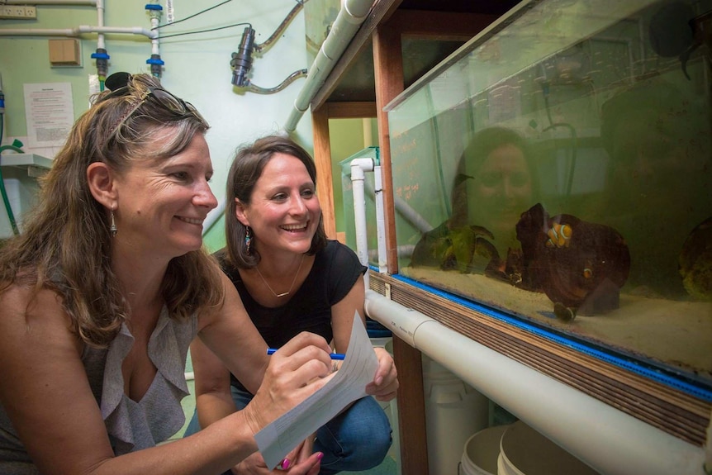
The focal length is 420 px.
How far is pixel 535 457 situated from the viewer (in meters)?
1.01

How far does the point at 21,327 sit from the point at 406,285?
0.87 meters

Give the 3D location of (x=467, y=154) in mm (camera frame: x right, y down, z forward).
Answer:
(276, -206, 1036)

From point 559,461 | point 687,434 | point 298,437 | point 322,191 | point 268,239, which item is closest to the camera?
point 687,434

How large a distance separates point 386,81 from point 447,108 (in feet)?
0.96

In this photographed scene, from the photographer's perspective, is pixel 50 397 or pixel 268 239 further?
pixel 268 239

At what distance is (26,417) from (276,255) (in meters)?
0.74

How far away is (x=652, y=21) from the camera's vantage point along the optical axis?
0.56m

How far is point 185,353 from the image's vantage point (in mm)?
977

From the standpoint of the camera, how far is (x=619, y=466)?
457mm

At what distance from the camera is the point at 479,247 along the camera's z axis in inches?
40.6

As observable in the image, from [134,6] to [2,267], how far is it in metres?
2.45

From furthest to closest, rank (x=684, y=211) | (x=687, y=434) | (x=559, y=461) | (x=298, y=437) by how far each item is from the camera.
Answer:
(x=559, y=461), (x=298, y=437), (x=684, y=211), (x=687, y=434)

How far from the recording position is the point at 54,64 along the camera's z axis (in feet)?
8.10

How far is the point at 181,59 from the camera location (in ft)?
8.54

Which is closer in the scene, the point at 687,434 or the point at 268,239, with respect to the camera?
the point at 687,434

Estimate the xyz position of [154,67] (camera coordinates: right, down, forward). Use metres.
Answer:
(-1.21, -1.02, 2.52)

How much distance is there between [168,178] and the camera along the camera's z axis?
30.4 inches

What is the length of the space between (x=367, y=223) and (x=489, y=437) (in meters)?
1.06

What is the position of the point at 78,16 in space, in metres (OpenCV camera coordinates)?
(-1.65, -1.31, 2.49)

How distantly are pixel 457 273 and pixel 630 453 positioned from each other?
0.67 meters

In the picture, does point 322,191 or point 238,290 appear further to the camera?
point 322,191

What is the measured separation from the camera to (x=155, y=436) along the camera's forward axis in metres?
0.93
